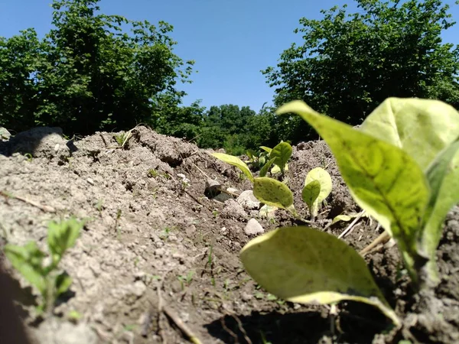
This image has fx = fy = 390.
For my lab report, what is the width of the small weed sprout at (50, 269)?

3.5 cm

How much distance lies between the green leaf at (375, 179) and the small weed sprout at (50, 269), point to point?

16.5 cm

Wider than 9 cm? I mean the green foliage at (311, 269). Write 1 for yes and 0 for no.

0

